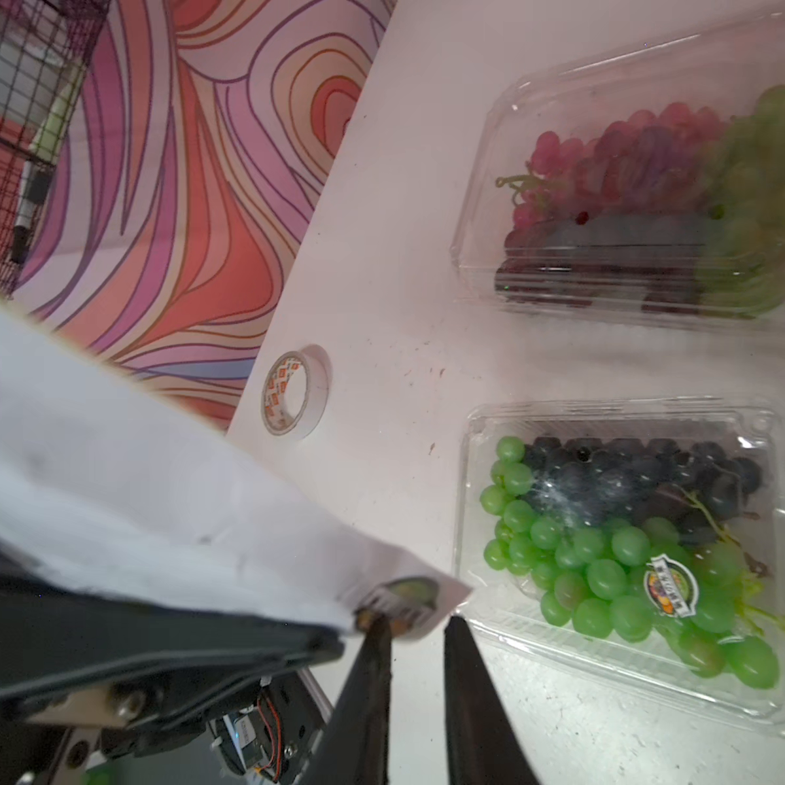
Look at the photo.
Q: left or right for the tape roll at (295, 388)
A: left
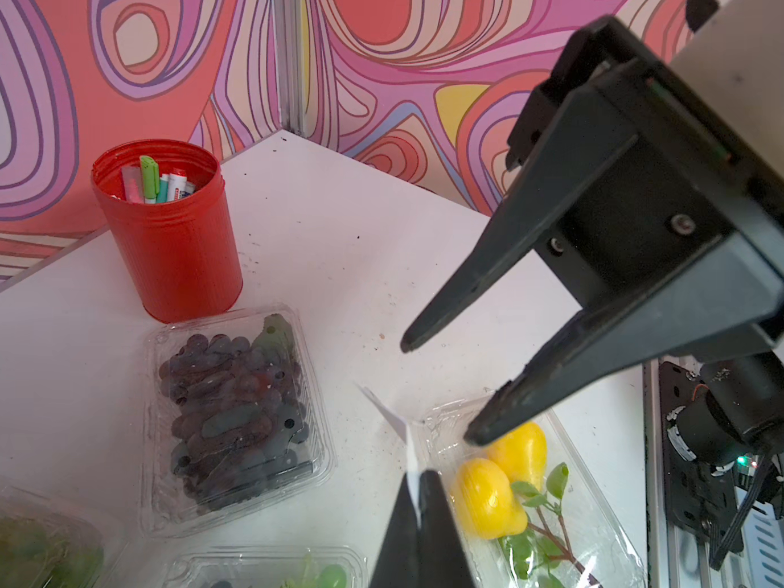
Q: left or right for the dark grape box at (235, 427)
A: left
